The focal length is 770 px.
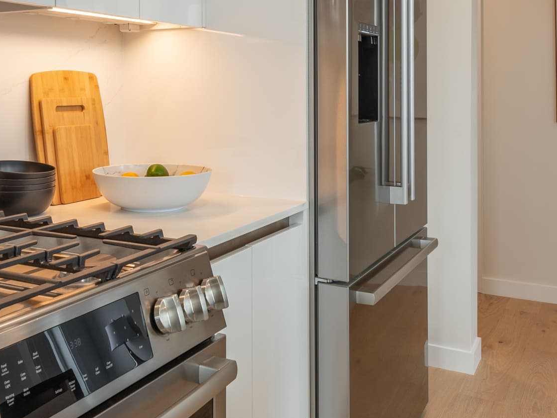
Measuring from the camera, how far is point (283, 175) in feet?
6.64

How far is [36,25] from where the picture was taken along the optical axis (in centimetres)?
182

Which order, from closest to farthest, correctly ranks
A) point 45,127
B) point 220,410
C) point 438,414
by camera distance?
point 220,410, point 45,127, point 438,414

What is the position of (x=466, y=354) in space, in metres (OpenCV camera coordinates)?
(0.77, 0.59, 3.42)

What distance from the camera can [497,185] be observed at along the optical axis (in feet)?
14.8

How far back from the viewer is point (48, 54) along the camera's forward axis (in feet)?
6.12

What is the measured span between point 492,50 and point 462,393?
207cm

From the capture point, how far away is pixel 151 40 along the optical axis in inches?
84.0

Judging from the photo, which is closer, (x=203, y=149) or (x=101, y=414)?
(x=101, y=414)

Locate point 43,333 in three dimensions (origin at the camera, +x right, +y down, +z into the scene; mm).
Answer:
(-307, 160, 999)

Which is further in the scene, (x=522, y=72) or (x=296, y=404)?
(x=522, y=72)

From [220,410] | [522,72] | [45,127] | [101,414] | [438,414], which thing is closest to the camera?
[101,414]

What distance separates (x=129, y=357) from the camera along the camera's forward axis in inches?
46.6

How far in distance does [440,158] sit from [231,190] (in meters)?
1.50

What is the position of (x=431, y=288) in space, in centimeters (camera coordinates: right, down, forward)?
(64, 32, 346)

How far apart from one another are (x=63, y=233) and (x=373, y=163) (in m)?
0.97

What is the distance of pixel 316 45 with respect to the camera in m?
1.97

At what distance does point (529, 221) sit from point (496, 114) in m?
0.62

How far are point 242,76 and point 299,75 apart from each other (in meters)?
0.17

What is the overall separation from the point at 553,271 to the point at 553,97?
95 cm

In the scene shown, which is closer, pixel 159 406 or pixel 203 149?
pixel 159 406

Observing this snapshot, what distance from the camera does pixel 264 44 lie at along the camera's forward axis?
2.00m

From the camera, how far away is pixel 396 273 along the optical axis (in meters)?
2.30
